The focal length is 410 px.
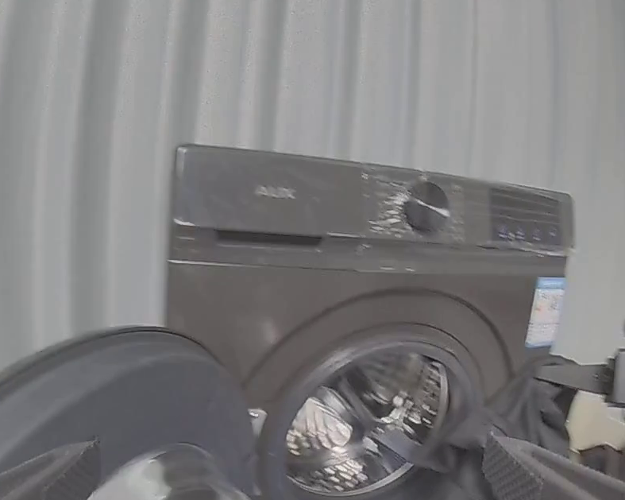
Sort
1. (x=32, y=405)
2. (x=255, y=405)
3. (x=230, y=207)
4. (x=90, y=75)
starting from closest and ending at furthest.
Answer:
(x=32, y=405), (x=230, y=207), (x=255, y=405), (x=90, y=75)

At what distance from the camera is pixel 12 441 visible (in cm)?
15.4

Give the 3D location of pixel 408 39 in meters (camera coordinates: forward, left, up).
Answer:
(1.050, -0.271, 0.579)

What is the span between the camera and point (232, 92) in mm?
914

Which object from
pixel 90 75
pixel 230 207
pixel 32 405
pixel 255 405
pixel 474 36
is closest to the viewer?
pixel 32 405

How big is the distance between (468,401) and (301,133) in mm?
706

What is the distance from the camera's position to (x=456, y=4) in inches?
42.47

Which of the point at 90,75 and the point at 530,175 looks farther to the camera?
the point at 530,175

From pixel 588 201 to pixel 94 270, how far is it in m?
1.593

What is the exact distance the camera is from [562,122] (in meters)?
1.252

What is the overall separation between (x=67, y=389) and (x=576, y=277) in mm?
1640

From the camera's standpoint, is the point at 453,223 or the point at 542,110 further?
the point at 542,110

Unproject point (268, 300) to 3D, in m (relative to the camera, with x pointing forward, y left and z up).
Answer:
(0.463, 0.049, -0.058)

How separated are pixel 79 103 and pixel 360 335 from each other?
777 millimetres

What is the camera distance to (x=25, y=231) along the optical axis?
0.800 metres

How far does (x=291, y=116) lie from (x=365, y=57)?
26.6cm

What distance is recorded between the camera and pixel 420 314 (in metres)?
0.537

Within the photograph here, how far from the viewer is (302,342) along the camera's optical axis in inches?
19.42

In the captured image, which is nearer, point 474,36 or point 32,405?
point 32,405

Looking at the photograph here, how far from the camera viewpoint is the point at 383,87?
1.047 meters

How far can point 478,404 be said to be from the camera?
1.944ft

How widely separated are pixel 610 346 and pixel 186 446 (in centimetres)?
187.8

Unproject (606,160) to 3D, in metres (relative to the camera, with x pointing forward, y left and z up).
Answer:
(1.347, -1.108, 0.327)
